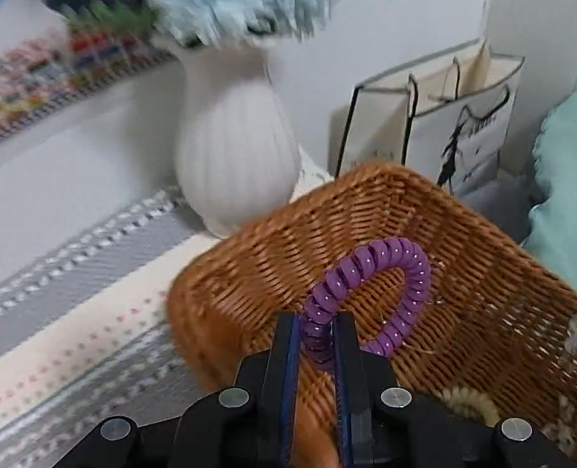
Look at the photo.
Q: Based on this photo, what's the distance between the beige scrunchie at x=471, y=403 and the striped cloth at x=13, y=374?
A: Around 0.326m, point to point.
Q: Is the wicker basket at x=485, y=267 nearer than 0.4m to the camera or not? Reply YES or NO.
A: YES
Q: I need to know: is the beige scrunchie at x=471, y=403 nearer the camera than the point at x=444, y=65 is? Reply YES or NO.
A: YES
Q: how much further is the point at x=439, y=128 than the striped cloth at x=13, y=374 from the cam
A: 0.189m farther.
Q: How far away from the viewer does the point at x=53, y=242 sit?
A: The point at x=53, y=242 sits about 0.293m away.
